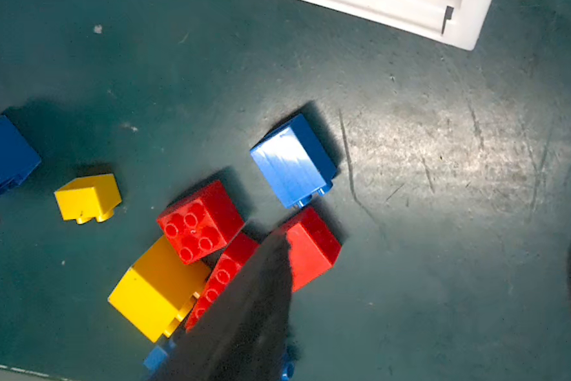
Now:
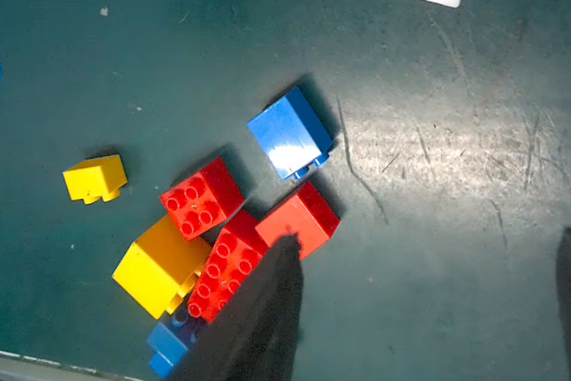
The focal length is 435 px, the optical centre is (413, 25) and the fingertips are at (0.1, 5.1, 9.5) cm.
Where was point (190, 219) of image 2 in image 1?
[189, 245]
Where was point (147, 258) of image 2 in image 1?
[144, 282]
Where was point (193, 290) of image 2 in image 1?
[191, 312]
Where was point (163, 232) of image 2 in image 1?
[160, 256]
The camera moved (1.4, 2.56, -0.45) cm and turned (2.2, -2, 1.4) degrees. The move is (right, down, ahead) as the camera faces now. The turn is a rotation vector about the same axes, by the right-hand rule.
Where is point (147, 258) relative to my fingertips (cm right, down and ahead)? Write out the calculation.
In image 1: (144, 282)
Lens distortion: small
With the camera's turn undone = (144, 282) rotated by (-2.2, 2, -1.4) degrees = (165, 306)
Disparity in y = 306 - 258 = 48 px
Pixels from centre = 306 - 25 = 281 px
Depth = (focal length * move down - pixels from centre * move ahead) / disparity = (435 * 2.56 - 281 * (-0.45)) / 48 = (1113.6 - (-126.45)) / 48 = 1240.05 / 48 = 25.8 cm
Right of the camera ~ -15.8 cm
Down from the camera ~ 12.9 cm
Offset = (right, down, depth) - fingertips = (-15.8, 12.9, 25.8) - (0.1, 5.1, 9.5) = (-15.9, 7.8, 16.3) cm
Between the fingers? no
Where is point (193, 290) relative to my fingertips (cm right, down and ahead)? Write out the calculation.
In image 1: (191, 312)
Lens distortion: small
With the camera's turn undone = (191, 312) rotated by (-2.2, 2, -1.4) degrees = (212, 337)
Disparity in y = 337 - 290 = 47 px
Pixels from centre = 337 - 25 = 312 px
Depth = (focal length * move down - pixels from centre * move ahead) / disparity = (435 * 2.56 - 312 * (-0.45)) / 47 = (1113.6 - (-140.4)) / 47 = 1254 / 47 = 26.7 cm
Right of the camera ~ -13.6 cm
Down from the camera ~ 15.2 cm
Offset = (right, down, depth) - fingertips = (-13.6, 15.2, 26.7) - (0.1, 5.1, 9.5) = (-13.7, 10.1, 17.2) cm
Between the fingers? no
